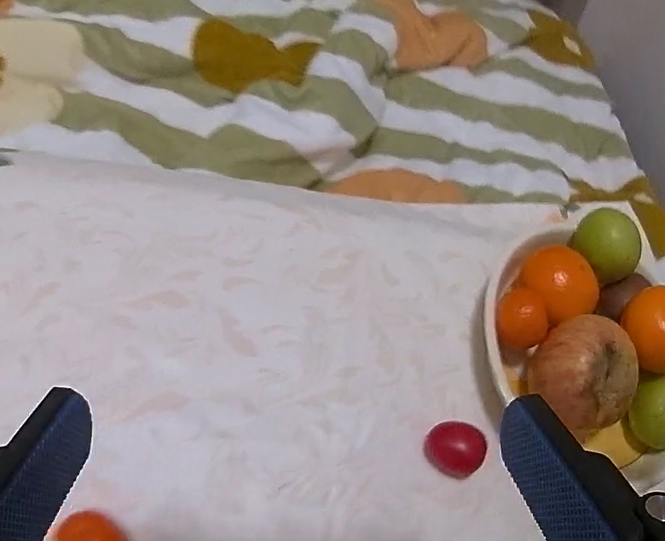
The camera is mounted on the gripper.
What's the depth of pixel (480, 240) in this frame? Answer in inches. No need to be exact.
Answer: 15 in
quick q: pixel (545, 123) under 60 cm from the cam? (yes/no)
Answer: no
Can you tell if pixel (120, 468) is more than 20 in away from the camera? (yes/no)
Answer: no
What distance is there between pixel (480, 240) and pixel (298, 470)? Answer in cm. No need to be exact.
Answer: 22 cm
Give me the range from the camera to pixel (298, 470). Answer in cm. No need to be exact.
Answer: 27 cm
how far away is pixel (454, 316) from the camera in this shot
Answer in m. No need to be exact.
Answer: 0.34 m
